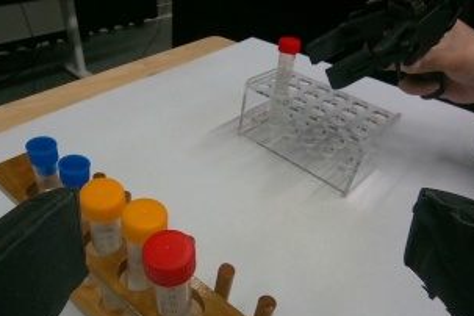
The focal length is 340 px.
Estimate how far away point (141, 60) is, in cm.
63.3
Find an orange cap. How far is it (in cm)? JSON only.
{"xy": [104, 191], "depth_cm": 16.3}
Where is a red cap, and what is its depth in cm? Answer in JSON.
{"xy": [169, 262], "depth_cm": 13.1}
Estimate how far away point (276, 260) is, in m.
0.293
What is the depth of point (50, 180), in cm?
20.4
